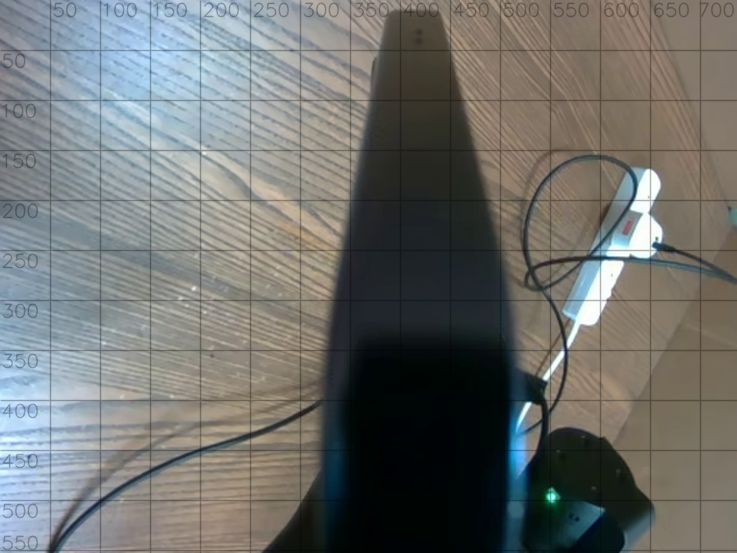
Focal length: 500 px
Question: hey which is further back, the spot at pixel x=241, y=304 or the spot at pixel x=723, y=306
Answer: The spot at pixel x=723, y=306.

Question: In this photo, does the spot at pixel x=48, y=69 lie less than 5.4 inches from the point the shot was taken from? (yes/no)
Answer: No.

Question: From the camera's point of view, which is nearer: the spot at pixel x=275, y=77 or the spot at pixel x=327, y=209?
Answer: The spot at pixel x=275, y=77.

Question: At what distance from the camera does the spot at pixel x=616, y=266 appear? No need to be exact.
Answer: Around 25 inches.

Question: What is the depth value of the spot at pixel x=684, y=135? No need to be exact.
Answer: Around 26 inches.

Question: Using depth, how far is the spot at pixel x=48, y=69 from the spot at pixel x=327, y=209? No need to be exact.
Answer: Around 7 inches.

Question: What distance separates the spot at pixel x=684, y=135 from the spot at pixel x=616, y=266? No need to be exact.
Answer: Around 9 inches.

